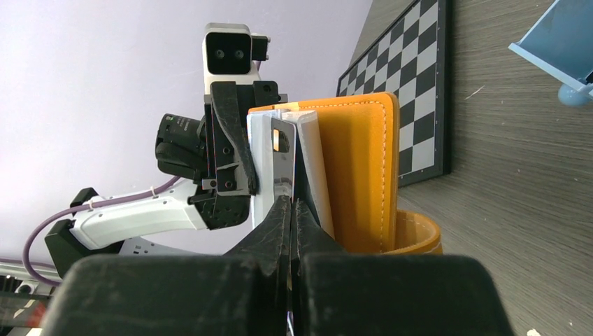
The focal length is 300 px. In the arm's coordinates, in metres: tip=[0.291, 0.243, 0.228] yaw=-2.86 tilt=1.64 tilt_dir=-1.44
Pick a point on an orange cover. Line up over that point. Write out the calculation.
Orange cover: pixel (359, 176)
Where the gripper would land: (571, 292)
Offset right in the image ≈ 0.035 m (as if seen from straight overhead; perspective puts the point's pixel left of the landing spot)
Offset up in the image ≈ -0.007 m (as if seen from straight overhead; perspective puts the point's pixel above the landing spot)
Image right, in the arm's axes = (cos(yaw), sin(yaw)) = (cos(-2.86), sin(-2.86)) = (-0.961, -0.278)
Image up, in the arm's axes = (-sin(yaw), cos(yaw)) = (0.278, -0.961)
Move = offset right · image right + offset up · image up = 0.035 · (-0.961, -0.278) + (-0.007) · (0.278, -0.961) = (-0.036, -0.003) m
Goal = tip + move = (0.291, 0.243) + (-0.036, -0.003) = (0.255, 0.240) m
Length of the move = √((-0.036)² + (-0.003)²) = 0.036 m
Lined up already (within 0.02 m)? 0.036 ≥ 0.02, so no
